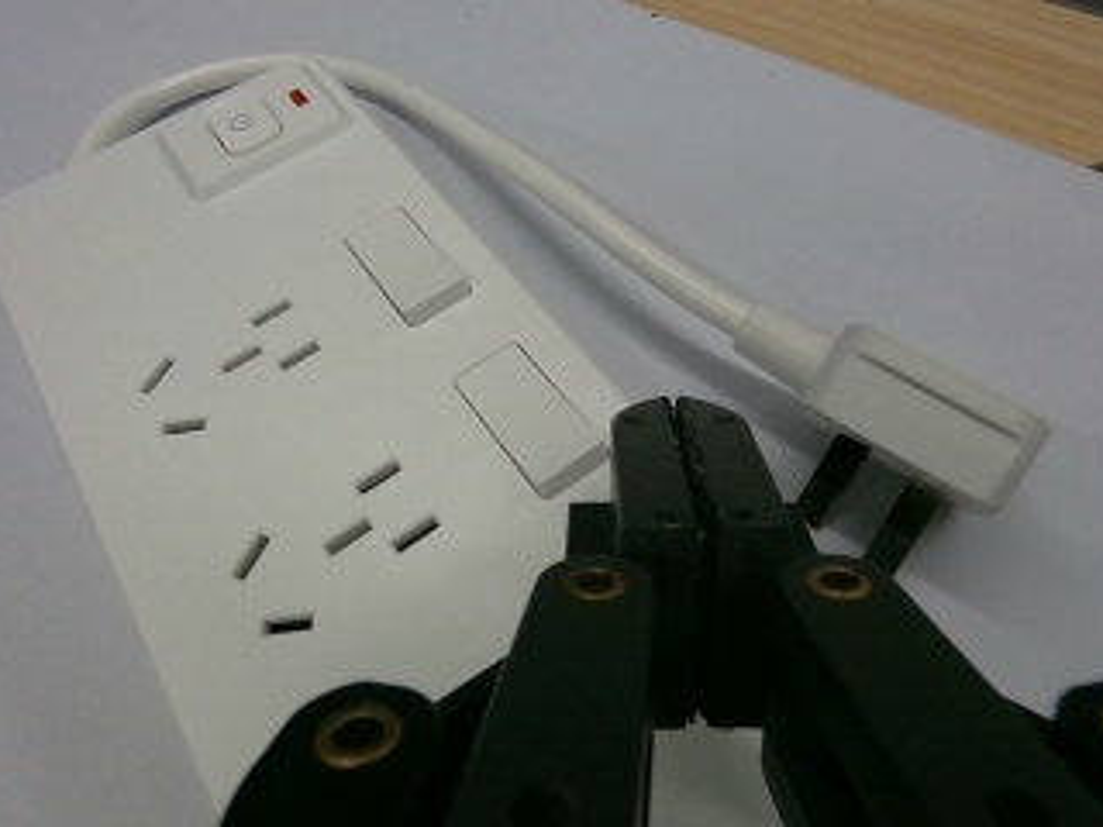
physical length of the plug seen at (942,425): 52 millimetres
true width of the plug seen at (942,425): 16 millimetres
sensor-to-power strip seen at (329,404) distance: 132 millimetres
